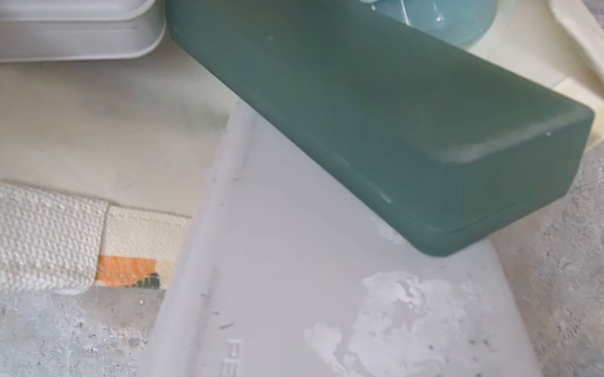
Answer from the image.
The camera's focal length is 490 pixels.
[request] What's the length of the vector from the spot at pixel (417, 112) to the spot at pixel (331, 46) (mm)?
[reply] approx. 43 millimeters
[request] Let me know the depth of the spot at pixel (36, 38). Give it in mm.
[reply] approx. 212 millimeters
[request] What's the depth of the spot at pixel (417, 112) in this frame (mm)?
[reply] approx. 116 millimeters
